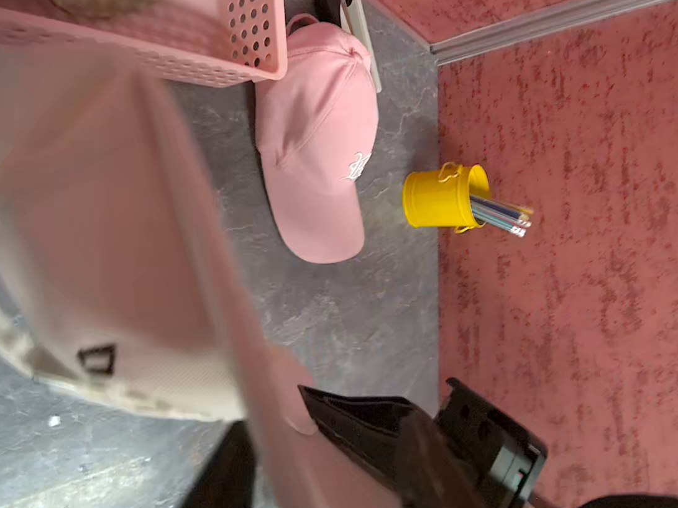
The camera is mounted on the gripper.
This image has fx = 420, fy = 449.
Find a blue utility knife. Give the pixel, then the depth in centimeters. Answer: Not in frame
Going 30 cm along the direction the fingers point: short of the pink cap at <316, 139> still? Write 1 for yes and 0 for no. Answer: 1
